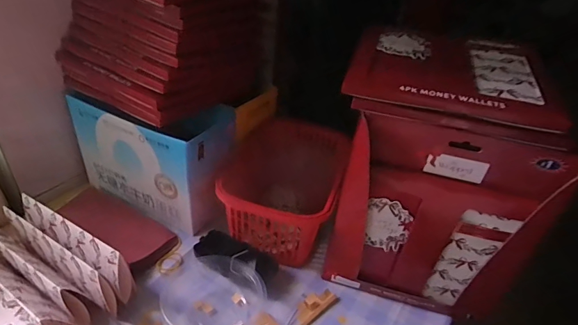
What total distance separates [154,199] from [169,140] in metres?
0.128

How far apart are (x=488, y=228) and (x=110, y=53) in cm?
48.8

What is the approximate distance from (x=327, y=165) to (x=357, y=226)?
211 mm

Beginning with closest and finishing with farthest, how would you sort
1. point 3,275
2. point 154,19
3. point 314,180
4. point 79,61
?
point 3,275 < point 154,19 < point 79,61 < point 314,180

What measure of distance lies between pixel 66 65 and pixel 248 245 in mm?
353

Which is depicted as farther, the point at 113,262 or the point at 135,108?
the point at 135,108

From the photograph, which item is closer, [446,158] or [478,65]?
[446,158]

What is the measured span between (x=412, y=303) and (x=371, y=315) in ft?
0.184

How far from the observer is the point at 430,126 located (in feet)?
1.251

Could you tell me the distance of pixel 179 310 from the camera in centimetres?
45.2

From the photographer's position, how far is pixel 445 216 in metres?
0.434

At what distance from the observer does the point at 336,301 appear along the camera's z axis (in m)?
0.490

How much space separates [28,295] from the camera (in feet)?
1.230

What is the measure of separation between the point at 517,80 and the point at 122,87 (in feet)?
1.433

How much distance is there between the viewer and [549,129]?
14.03 inches

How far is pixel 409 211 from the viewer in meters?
0.419

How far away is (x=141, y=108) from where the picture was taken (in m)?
0.475

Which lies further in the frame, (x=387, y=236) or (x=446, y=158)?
(x=387, y=236)

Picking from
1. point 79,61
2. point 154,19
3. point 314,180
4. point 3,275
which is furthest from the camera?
point 314,180

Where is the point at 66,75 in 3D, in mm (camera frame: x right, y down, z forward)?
(-314, -122, 537)

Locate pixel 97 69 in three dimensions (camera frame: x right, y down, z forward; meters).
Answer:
(-0.250, -0.120, 0.501)

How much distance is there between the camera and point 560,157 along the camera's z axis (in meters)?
0.363

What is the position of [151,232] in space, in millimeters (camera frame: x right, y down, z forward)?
(-200, 102, 548)
